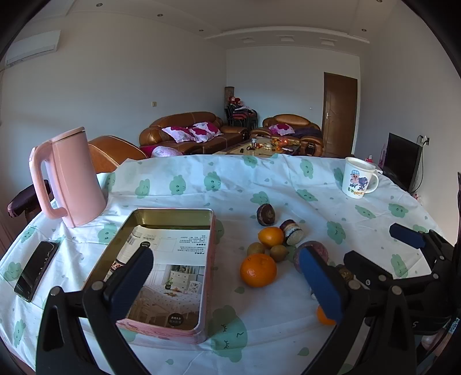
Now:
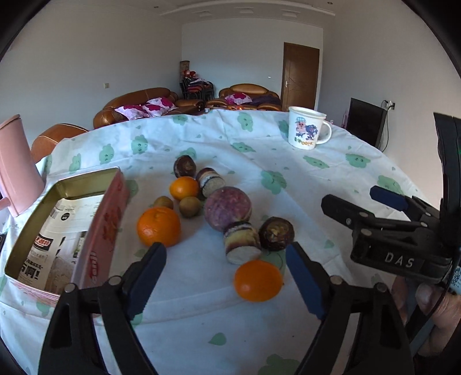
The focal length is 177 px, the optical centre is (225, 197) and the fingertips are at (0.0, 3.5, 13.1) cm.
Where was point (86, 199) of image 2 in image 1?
[167, 231]
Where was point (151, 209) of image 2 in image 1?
[253, 255]
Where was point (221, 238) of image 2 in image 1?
[303, 279]
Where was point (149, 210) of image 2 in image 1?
[253, 256]
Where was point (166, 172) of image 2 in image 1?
[246, 215]
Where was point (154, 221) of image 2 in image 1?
[261, 267]
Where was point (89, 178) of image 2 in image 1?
[174, 212]
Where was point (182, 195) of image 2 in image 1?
[272, 243]
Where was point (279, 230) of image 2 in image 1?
[346, 275]
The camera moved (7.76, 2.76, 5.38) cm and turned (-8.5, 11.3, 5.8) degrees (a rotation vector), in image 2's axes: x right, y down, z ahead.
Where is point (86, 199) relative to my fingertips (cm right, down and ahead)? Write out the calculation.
Match in image 1: (167, 231)
Lens distortion: too large to triangulate
Depth ≈ 23.0 cm
Right of the camera ≈ -23.7 cm
Down from the camera ≈ 0.4 cm
Offset = (right, down, depth) - fingertips = (-23.7, 0.4, 23.0) - (0.0, 3.5, 13.1) = (-23.7, -3.1, 9.9) cm
Between the fingers? no
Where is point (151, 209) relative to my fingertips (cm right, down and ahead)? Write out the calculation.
Match in image 1: (253, 255)
Lens distortion: too large to triangulate
Depth ≈ 17.2 cm
Right of the camera ≈ -7.8 cm
Down from the camera ≈ 1.2 cm
Offset = (right, down, depth) - fingertips = (-7.8, 1.2, 17.2) - (0.0, 3.5, 13.1) = (-7.8, -2.3, 4.1) cm
Between the fingers? no
